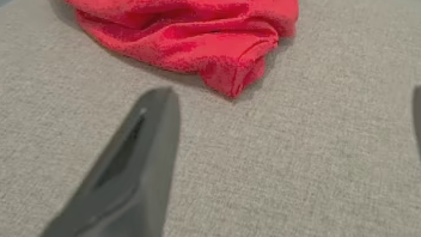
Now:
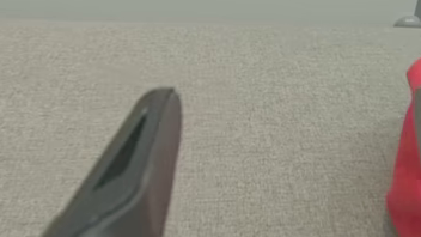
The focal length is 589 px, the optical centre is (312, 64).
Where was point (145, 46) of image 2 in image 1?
out of view
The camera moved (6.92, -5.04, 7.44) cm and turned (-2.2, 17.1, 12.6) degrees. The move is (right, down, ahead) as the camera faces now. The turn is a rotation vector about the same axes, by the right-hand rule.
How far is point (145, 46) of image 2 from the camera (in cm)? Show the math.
Match in image 1: out of view, so can't triangulate
Depth by eye ~ 40.2 cm
